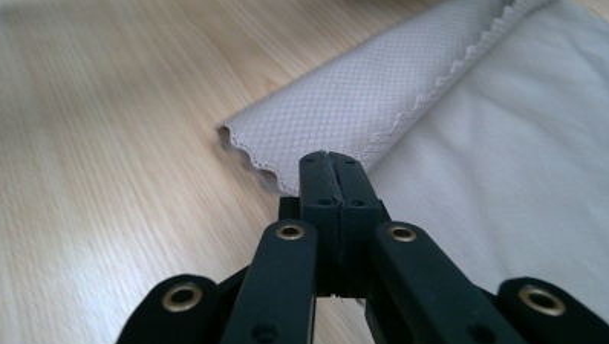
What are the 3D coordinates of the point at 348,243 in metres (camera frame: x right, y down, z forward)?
(0.010, 0.017, 0.078)

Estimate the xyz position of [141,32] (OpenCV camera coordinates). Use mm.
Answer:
(-94, -80, 188)

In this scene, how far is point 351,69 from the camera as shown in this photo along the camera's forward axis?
0.156 metres

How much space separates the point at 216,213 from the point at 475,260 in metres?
0.101

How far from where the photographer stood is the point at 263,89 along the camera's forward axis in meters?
0.169

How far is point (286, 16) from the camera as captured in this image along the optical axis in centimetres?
20.4

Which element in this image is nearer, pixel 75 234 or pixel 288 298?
pixel 288 298

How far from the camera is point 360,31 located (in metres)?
0.200

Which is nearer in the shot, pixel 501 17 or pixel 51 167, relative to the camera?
pixel 51 167

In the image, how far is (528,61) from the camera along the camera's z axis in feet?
0.635

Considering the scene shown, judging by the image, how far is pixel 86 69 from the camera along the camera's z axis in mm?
169

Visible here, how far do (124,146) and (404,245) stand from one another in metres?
0.130

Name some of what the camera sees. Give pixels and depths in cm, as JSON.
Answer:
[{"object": "cloth", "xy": [374, 101], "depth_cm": 14.4}]

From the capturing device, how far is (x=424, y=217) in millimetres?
136

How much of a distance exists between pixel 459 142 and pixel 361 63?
60mm

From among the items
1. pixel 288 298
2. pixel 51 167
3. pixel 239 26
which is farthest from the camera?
pixel 239 26

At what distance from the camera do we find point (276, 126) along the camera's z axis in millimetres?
128

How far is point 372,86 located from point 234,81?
7.0cm
